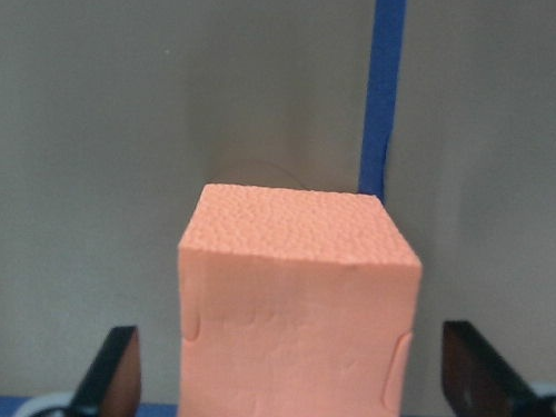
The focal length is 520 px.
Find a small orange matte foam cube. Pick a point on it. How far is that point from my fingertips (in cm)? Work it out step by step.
Where the fingertips would meet: at (287, 337), depth ~ 16.0 cm
Small orange matte foam cube: at (299, 280), depth ~ 12.3 cm
Ahead = object depth - fingertip depth = 12.3 - 16.0 = -3.7 cm
Right of the fingertips ~ 0.0 cm
Down from the fingertips ~ -2.7 cm
Straight-line distance = sqrt(ahead**2 + right**2 + down**2) = sqrt((-3.7)**2 + 0.0**2 + (-2.7)**2) = 4.6 cm
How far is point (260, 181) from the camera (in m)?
0.181
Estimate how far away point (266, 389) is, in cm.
12.9
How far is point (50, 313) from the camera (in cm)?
19.4
